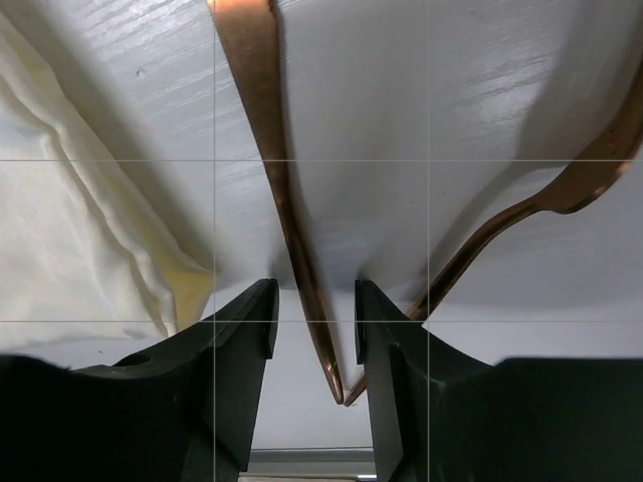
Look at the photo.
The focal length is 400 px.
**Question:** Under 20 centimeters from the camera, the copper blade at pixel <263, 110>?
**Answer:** yes

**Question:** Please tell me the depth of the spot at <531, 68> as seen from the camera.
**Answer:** 9 centimeters

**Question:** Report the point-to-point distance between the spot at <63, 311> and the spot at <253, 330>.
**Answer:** 11 centimeters

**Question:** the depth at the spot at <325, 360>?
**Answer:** 18 centimeters

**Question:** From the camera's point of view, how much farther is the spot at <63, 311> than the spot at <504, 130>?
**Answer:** 7 centimeters

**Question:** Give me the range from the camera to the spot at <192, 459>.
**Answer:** 7 centimeters

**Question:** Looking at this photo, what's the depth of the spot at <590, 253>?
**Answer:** 12 centimeters

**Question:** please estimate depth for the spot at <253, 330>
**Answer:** 12 centimeters

